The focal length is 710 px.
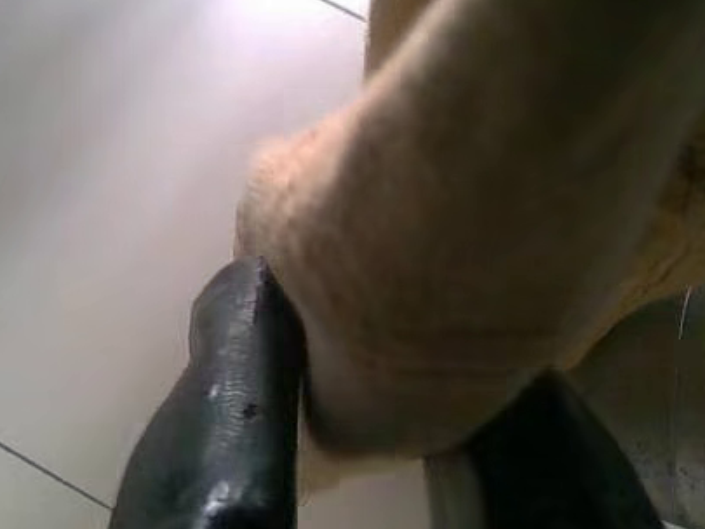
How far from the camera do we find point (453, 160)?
66mm

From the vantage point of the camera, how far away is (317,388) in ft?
0.24

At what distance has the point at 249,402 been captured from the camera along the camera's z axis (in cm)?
6.2

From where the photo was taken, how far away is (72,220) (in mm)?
655

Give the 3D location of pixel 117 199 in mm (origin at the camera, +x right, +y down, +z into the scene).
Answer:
(-231, -64, 659)

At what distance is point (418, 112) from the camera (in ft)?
0.22

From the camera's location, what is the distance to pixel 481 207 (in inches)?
2.63

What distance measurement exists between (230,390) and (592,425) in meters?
0.04

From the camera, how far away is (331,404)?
7.4cm

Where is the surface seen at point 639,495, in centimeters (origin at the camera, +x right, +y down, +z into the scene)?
(2.6, 2.1, 6.7)

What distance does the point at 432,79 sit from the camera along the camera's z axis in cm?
6.5

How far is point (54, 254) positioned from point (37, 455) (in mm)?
191

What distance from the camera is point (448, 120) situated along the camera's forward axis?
2.57 inches

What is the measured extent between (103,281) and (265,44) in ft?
0.93

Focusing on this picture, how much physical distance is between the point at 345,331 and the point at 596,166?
0.090ft

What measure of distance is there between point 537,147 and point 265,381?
0.107ft

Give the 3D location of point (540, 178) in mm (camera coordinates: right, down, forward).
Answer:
(17, -8, 64)
